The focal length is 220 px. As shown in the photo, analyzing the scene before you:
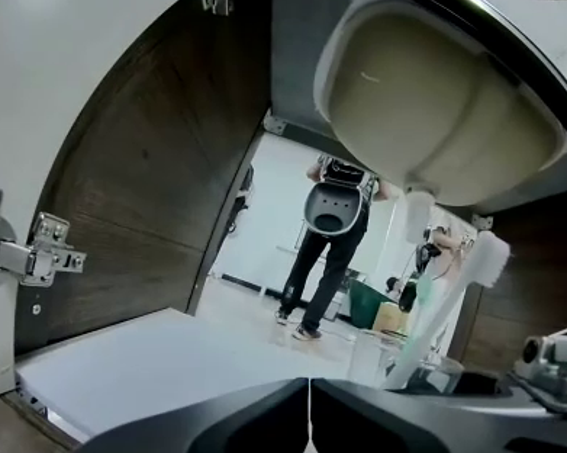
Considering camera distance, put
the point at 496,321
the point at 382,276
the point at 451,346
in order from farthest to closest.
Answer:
the point at 382,276, the point at 451,346, the point at 496,321

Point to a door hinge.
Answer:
(0, 251)

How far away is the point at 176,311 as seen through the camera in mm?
332

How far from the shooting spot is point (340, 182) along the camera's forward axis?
1.357 metres

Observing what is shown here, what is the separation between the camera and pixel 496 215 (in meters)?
0.522

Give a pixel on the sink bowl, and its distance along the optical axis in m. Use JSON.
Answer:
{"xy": [444, 106], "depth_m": 0.266}

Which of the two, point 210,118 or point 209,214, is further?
point 209,214

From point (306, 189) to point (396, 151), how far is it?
3689 mm

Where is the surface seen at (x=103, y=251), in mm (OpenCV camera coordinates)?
(-171, 16, 180)

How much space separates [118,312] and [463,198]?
24.59 inches

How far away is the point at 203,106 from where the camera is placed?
0.920 ft

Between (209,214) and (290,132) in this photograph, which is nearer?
(209,214)

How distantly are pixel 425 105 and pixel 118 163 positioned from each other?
15.22 inches

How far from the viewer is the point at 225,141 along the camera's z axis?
0.391 metres

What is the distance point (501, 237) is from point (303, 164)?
3.817 metres

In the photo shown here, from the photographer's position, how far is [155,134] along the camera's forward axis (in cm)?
21.1

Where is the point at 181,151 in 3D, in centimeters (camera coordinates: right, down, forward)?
(-12.8, -9.8, 27.2)

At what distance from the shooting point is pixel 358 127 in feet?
1.262

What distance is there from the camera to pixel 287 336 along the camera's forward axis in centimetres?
126.5
